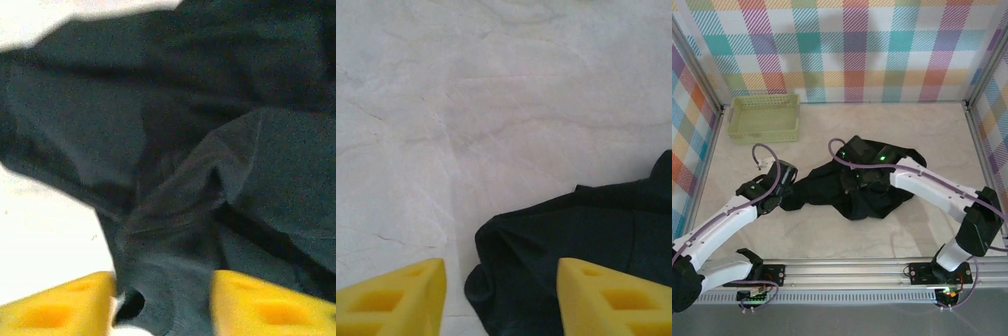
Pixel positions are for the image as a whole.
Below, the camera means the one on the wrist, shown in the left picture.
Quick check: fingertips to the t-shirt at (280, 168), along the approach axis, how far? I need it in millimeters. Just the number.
106
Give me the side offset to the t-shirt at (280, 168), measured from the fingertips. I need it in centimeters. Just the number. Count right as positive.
+7.9
